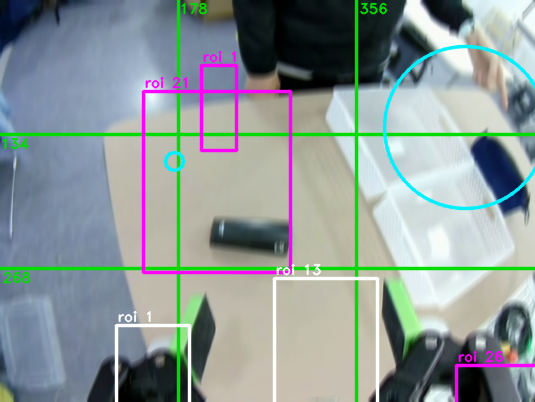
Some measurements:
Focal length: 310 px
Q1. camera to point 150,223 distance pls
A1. Around 44.9 centimetres.

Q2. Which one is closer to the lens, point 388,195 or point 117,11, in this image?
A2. It looks like point 388,195 is nearer.

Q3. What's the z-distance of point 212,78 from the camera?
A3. I'd estimate 179.8 centimetres.

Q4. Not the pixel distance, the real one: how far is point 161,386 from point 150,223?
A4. I get 39.7 centimetres.

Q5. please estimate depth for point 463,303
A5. 51.7 centimetres from the camera.

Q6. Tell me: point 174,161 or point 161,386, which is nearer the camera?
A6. Point 161,386, by the look of it.

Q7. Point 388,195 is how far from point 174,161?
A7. My estimate is 35.5 centimetres.

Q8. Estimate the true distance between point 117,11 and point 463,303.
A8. Straight line: 270.0 centimetres.

